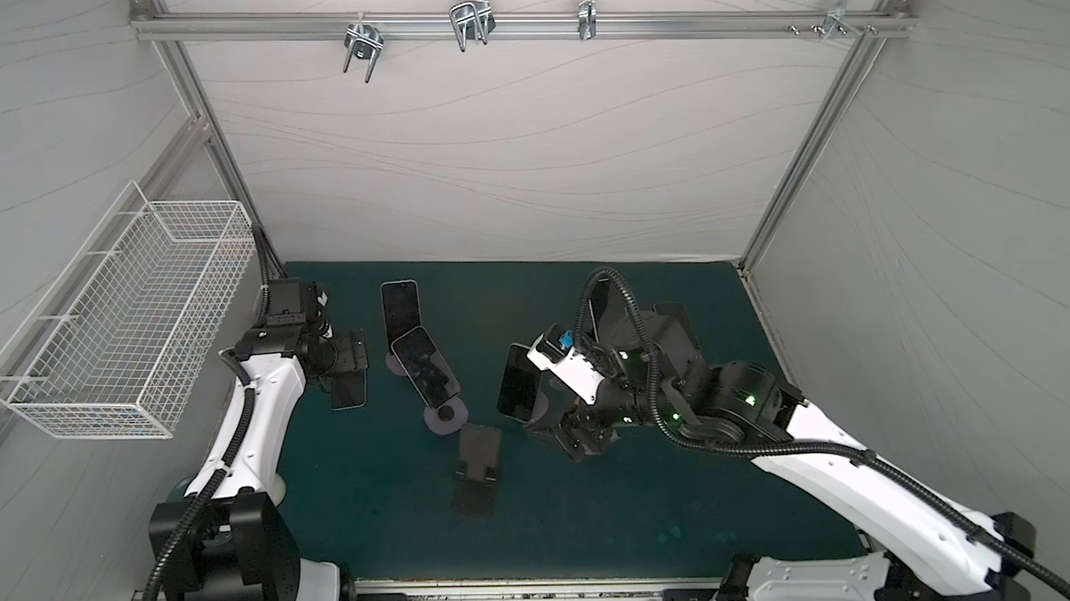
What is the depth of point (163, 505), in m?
0.417
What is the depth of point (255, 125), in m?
0.979
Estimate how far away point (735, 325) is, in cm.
112.2
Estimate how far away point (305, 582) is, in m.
0.559
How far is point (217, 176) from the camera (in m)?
1.031
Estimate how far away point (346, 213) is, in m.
1.148
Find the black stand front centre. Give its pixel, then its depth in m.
(477, 500), 0.871 m
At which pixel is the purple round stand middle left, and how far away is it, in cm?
(451, 417), 97.5 cm
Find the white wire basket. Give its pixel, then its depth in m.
(115, 346), 0.692 m
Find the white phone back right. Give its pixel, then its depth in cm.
(614, 332), 51.3 cm
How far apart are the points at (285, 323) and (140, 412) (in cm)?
18.1
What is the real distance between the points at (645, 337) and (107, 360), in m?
0.701
